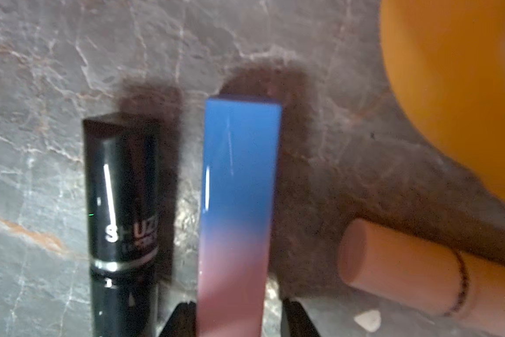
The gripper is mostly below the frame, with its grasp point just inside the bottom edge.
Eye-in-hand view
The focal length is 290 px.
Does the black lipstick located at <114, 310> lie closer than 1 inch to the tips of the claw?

No.

